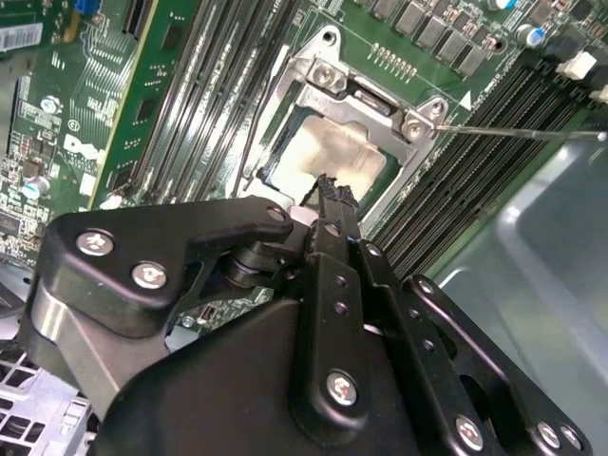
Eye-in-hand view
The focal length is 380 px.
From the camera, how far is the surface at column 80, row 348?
65 millimetres
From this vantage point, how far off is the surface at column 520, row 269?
171 millimetres
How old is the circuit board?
I can't tell the circuit board's age from the photo.
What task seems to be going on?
A robotic hand seems to be working on a computer's circuit board.
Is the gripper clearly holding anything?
No, nothing clearly held
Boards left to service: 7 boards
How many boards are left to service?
7 boards
